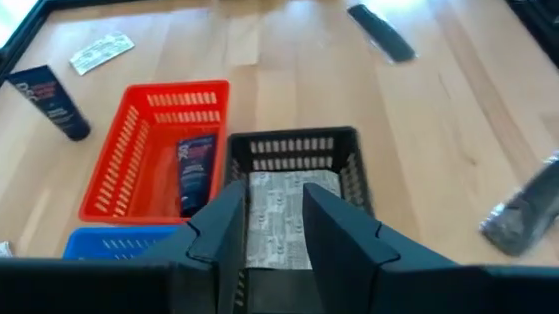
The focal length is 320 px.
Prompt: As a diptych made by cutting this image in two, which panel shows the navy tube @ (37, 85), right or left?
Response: left

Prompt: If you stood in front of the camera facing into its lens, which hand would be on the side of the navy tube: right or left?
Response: right

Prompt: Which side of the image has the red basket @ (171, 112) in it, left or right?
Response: left

